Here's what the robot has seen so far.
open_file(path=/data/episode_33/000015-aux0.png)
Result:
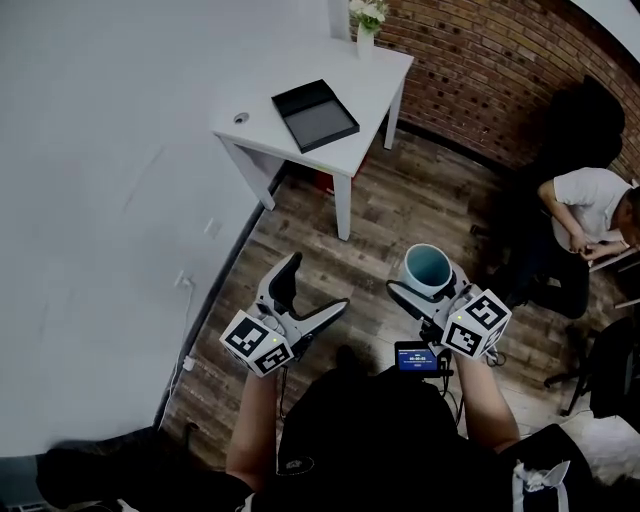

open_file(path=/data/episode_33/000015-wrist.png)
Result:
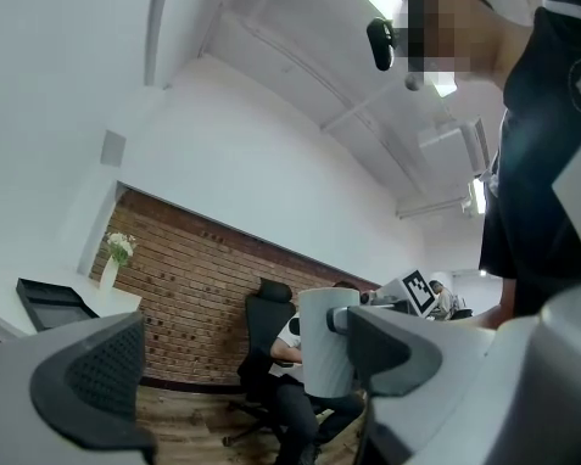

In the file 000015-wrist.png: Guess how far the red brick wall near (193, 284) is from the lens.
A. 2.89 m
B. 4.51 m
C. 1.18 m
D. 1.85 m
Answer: C
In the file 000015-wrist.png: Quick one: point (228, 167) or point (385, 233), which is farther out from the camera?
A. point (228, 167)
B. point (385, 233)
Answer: B
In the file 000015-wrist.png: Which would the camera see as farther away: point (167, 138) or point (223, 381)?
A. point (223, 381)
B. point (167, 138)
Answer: A
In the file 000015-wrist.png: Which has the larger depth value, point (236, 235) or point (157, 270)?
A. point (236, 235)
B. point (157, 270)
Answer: A
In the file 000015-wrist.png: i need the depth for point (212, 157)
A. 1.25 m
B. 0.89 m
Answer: A
